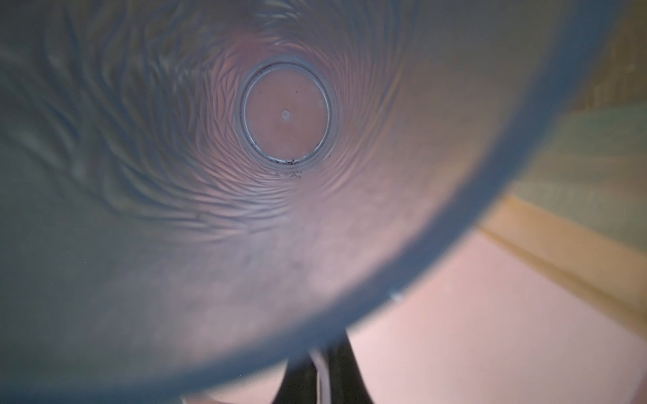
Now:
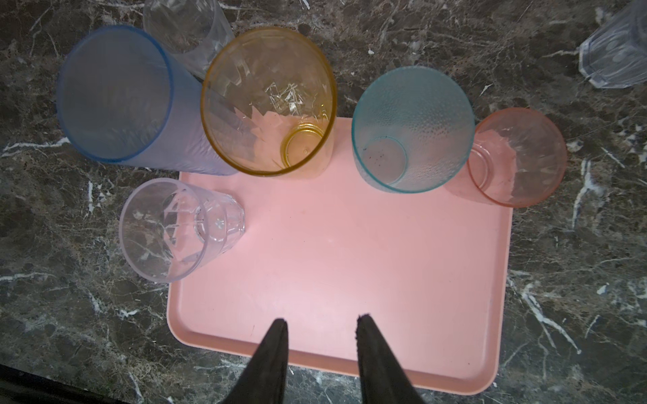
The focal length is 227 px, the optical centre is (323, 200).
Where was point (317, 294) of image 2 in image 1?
[419, 356]
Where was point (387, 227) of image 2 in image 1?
[539, 274]
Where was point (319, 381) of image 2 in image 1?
out of view
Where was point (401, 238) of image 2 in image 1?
[556, 290]
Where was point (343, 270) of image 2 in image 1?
[462, 327]
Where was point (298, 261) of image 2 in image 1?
[397, 312]
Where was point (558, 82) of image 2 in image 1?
out of view
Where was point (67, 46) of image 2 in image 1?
out of view
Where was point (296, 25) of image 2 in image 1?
out of view
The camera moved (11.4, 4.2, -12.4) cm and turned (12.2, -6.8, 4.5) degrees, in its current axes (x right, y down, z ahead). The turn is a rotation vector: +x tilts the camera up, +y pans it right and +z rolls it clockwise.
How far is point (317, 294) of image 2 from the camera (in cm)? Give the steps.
Match in image 1: (419, 356)
Lens distortion: small, but non-square pixels can throw off triangulation
Depth by eye ≈ 26.9 cm
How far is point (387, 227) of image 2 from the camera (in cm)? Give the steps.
Match in image 1: (539, 274)
Lens distortion: small
Corrected for the turn = (539, 274) rotated by (-12.2, 6.8, -4.5) degrees = (633, 325)
Parallax in x = 633 - 387 = 246 px
Pixels from centre = 633 - 323 = 310 px
Depth = (focal length * move right - pixels from centre * move ahead) / parallax = (227 * 11.4 - 310 * (-12.4)) / 246 = (2587.8 - (-3844)) / 246 = 6431.8 / 246 = 26.1 cm
